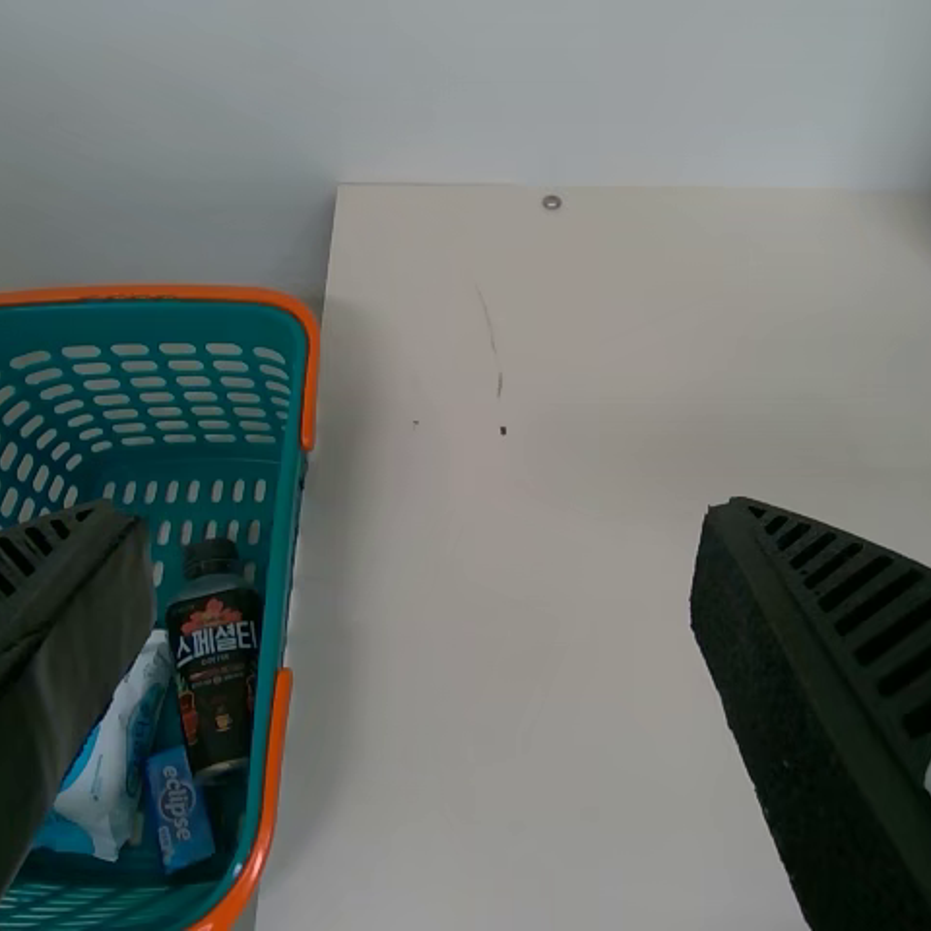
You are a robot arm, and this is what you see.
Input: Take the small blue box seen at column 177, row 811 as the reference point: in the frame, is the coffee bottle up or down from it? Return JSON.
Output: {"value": "up"}
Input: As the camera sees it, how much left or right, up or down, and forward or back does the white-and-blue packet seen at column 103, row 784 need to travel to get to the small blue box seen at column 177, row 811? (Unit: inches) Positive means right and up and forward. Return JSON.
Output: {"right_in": 1.6, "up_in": -1.0, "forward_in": 0.7}
